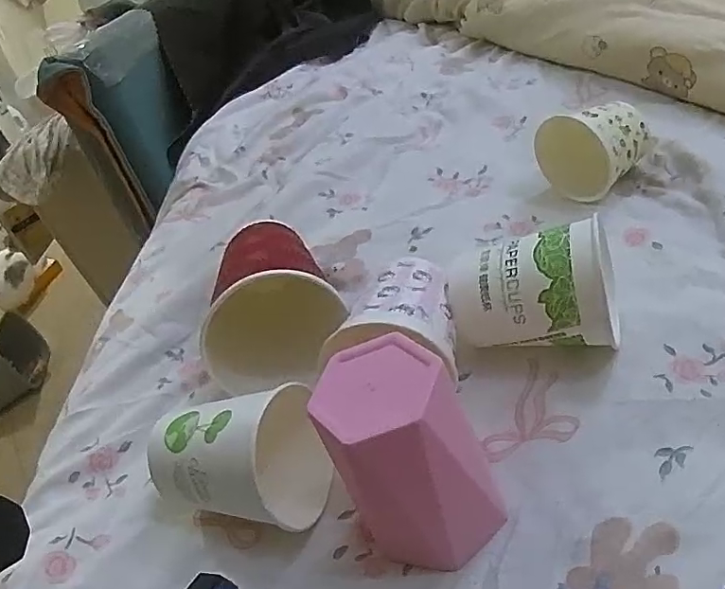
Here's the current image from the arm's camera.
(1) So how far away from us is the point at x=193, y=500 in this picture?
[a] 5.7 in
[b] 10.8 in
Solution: b
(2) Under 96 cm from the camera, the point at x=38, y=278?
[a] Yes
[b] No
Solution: b
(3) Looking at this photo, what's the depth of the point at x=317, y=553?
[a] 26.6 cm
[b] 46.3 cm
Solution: a
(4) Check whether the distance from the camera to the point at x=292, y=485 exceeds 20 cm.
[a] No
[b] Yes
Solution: b
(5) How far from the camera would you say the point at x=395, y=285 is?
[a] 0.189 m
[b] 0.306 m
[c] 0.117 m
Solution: b
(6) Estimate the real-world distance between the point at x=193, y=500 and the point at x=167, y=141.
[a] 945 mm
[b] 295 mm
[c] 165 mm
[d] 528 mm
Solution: d
